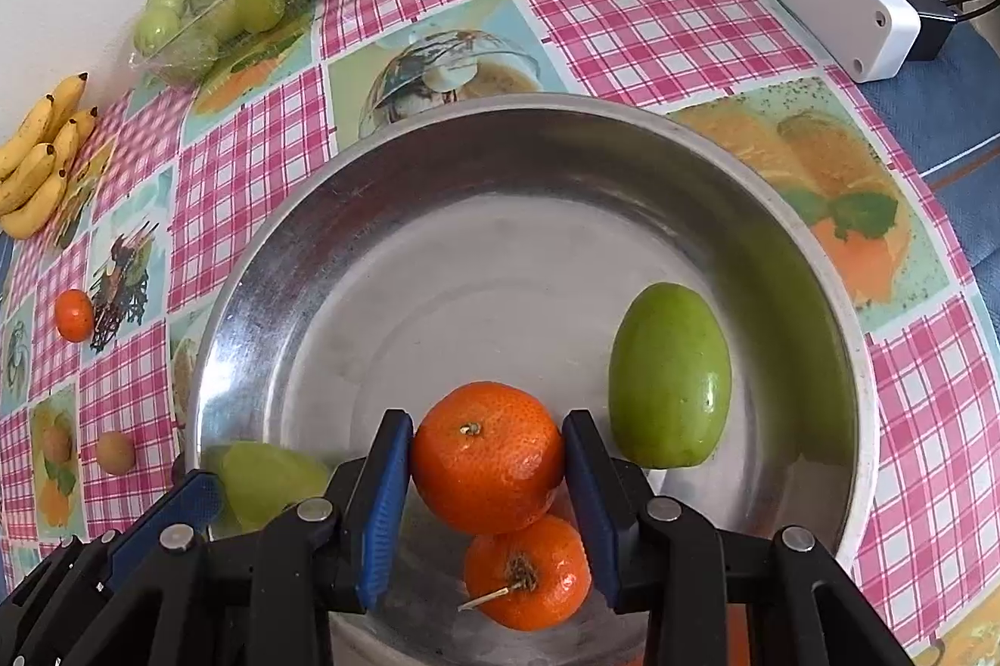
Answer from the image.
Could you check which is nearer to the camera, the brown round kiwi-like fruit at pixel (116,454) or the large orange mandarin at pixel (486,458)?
large orange mandarin
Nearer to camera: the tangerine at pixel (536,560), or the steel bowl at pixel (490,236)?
tangerine
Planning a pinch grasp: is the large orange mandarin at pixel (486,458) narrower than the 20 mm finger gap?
no
